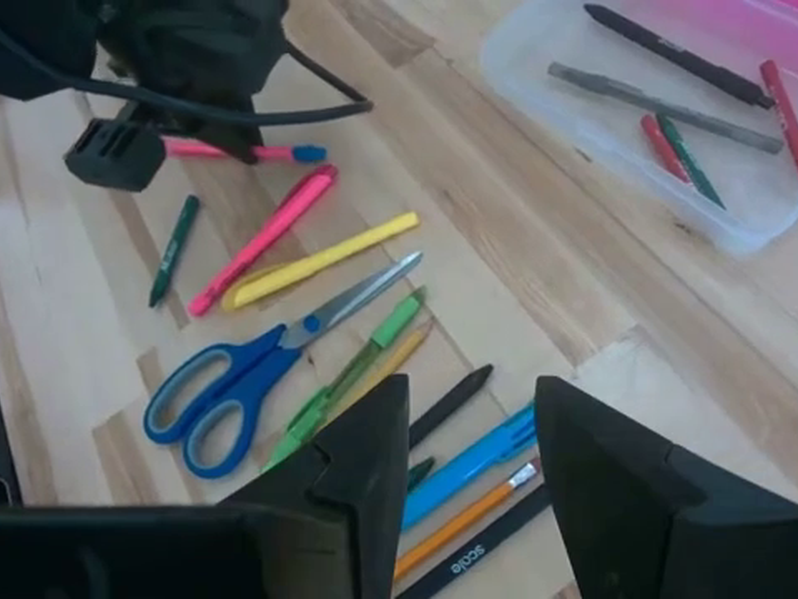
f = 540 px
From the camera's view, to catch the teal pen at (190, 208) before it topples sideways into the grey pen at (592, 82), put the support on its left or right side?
Right.
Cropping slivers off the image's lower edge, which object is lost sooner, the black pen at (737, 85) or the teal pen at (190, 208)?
The teal pen.
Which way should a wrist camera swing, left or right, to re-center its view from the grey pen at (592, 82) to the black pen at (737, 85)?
Right.
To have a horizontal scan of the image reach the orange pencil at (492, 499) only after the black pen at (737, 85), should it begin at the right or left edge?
Right.
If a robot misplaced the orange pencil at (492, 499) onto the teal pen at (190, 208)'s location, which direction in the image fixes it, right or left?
Right.
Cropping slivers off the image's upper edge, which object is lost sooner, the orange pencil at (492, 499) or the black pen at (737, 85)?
The black pen.
